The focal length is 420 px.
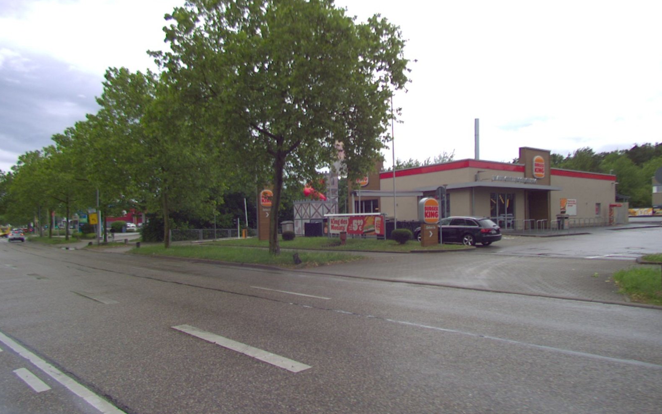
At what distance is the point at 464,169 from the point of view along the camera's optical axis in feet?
98.8

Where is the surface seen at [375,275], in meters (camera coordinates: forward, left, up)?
(13.31, -1.44, -2.12)

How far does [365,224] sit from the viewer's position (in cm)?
2390

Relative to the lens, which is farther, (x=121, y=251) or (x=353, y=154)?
(x=121, y=251)

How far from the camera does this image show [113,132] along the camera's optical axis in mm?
24700

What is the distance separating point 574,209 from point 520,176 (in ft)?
30.4

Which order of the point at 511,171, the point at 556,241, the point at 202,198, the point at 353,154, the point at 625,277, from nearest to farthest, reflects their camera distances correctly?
the point at 625,277 < the point at 353,154 < the point at 556,241 < the point at 202,198 < the point at 511,171

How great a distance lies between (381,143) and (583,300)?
11.5 m

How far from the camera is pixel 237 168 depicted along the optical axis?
70.0ft

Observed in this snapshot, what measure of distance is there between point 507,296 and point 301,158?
13.6 meters

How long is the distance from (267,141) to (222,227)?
25.7 m

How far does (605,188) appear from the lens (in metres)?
42.7

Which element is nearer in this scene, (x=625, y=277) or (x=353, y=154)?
(x=625, y=277)

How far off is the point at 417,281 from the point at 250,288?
4.57 m

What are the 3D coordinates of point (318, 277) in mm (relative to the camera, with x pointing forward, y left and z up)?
(13261, 385, -2182)

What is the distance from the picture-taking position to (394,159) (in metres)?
22.6

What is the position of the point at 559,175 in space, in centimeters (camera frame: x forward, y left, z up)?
(3731, -2033, 268)

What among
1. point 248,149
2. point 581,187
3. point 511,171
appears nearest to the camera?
point 248,149

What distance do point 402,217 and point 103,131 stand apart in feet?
73.4

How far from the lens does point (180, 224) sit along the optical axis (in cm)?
4102

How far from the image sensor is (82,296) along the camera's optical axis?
9.69 meters

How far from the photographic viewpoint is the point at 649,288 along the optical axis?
852 cm
